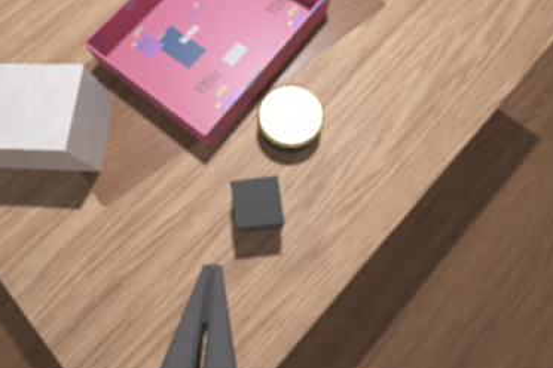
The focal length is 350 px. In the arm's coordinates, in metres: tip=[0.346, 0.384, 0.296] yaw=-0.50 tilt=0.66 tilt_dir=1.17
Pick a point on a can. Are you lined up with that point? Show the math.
Can: pixel (290, 119)
Where the gripper would land, going straight down: (245, 264)
Offset right in the picture ~ 0.057 m
Offset up in the picture ~ 0.176 m
Picture right, in the arm's axes = (cos(yaw), sin(yaw)) = (cos(-0.50), sin(-0.50)) = (0.878, -0.479)
Picture up, in the arm's axes = (-sin(yaw), cos(yaw)) = (0.479, 0.878)
Move = offset right * picture right + offset up * picture up = 0.057 * (0.878, -0.479) + 0.176 * (0.479, 0.878) = (0.134, 0.127) m
Goal = tip + move = (0.346, 0.384) + (0.134, 0.127) = (0.480, 0.511) m
Distance to move = sqrt(0.134**2 + 0.127**2) = 0.185 m
Lined up (within 0.02 m)? 0.185 >= 0.02, so no
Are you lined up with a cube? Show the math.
Cube: pixel (257, 204)
Where the gripper would land, going straight down: (245, 264)
Offset right in the picture ~ 0.016 m
Offset up in the picture ~ 0.065 m
Picture right, in the arm's axes = (cos(yaw), sin(yaw)) = (cos(-0.50), sin(-0.50)) = (0.878, -0.479)
Picture up, in the arm's axes = (-sin(yaw), cos(yaw)) = (0.479, 0.878)
Move = offset right * picture right + offset up * picture up = 0.016 * (0.878, -0.479) + 0.065 * (0.479, 0.878) = (0.045, 0.049) m
Goal = tip + move = (0.346, 0.384) + (0.045, 0.049) = (0.391, 0.433) m
Distance to move = sqrt(0.045**2 + 0.049**2) = 0.067 m
Lined up (within 0.02 m)? 0.067 >= 0.02, so no
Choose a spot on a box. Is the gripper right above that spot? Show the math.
Box: pixel (24, 116)
Where the gripper would land, going straight down: (245, 264)
Offset right in the picture ~ -0.253 m
Offset up in the picture ~ 0.158 m
Picture right, in the arm's axes = (cos(yaw), sin(yaw)) = (cos(-0.50), sin(-0.50)) = (0.878, -0.479)
Picture up, in the arm's axes = (-sin(yaw), cos(yaw)) = (0.479, 0.878)
Move = offset right * picture right + offset up * picture up = -0.253 * (0.878, -0.479) + 0.158 * (0.479, 0.878) = (-0.146, 0.260) m
Goal = tip + move = (0.346, 0.384) + (-0.146, 0.260) = (0.200, 0.644) m
Distance to move = sqrt((-0.146)**2 + 0.260**2) = 0.298 m
Lined up (within 0.02 m)? 0.298 >= 0.02, so no
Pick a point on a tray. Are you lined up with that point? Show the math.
Tray: pixel (210, 28)
Where the gripper would land, going straight down: (245, 264)
Offset right in the picture ~ -0.058 m
Offset up in the picture ~ 0.339 m
Picture right, in the arm's axes = (cos(yaw), sin(yaw)) = (cos(-0.50), sin(-0.50)) = (0.878, -0.479)
Picture up, in the arm's axes = (-sin(yaw), cos(yaw)) = (0.479, 0.878)
Move = offset right * picture right + offset up * picture up = -0.058 * (0.878, -0.479) + 0.339 * (0.479, 0.878) = (0.111, 0.325) m
Goal = tip + move = (0.346, 0.384) + (0.111, 0.325) = (0.457, 0.709) m
Distance to move = sqrt(0.111**2 + 0.325**2) = 0.343 m
Lined up (within 0.02 m)? 0.343 >= 0.02, so no
